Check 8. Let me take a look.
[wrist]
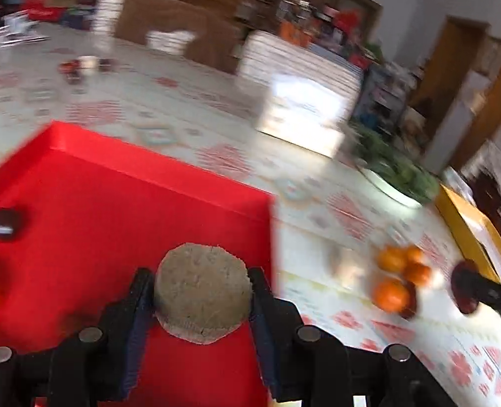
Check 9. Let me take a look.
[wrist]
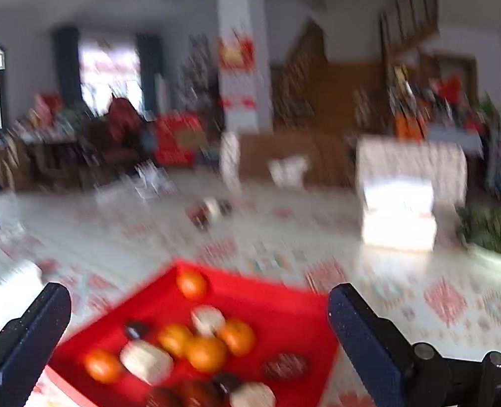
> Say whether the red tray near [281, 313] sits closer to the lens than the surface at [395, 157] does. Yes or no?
Yes
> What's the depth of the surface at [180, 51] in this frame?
The distance between the lens and the surface at [180, 51] is 651.1 centimeters.
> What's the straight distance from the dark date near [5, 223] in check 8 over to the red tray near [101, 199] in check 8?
Going straight from the dark date near [5, 223] in check 8 to the red tray near [101, 199] in check 8 covers 9.3 centimeters.
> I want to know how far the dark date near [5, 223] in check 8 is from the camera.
The depth of the dark date near [5, 223] in check 8 is 16.0 centimeters.
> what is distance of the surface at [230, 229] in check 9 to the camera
The surface at [230, 229] in check 9 lies at roughly 58.9 centimeters from the camera.
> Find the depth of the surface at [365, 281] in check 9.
The camera is separated from the surface at [365, 281] in check 9 by 40.7 centimeters.
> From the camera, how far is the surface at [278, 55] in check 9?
From the lens, the surface at [278, 55] in check 9 is about 518.4 centimeters away.
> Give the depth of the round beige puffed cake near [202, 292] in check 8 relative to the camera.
In camera coordinates, the round beige puffed cake near [202, 292] in check 8 has a depth of 10.4 centimeters.
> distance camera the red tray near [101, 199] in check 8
From where the picture was taken, the red tray near [101, 199] in check 8 is about 24.3 centimeters away.
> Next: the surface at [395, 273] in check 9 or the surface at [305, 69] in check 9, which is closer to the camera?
Of the two, the surface at [395, 273] in check 9 and the surface at [305, 69] in check 9, the one nearest the camera is the surface at [395, 273] in check 9.
